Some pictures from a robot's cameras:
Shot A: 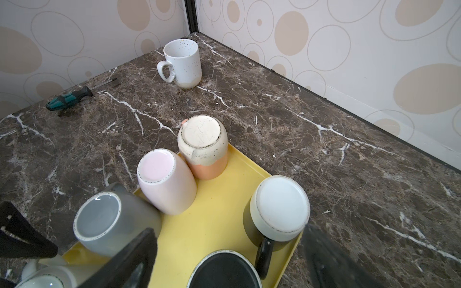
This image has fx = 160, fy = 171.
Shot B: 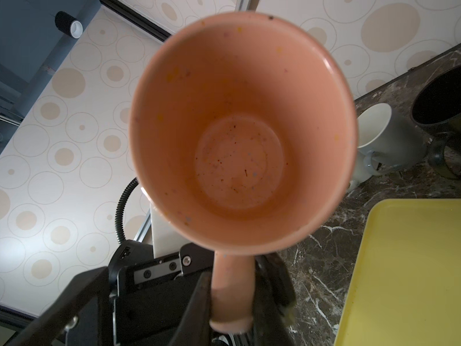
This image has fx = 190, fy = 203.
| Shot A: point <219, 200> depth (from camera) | 30.3 cm |
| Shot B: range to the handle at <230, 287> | 7.9 cm |
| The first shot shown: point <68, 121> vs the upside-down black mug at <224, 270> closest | the upside-down black mug at <224, 270> |
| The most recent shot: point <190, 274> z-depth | 15.0 cm |
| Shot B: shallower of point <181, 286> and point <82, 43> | point <181, 286> |
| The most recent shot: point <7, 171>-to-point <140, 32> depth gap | 12.2 cm |
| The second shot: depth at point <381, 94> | 48.9 cm |
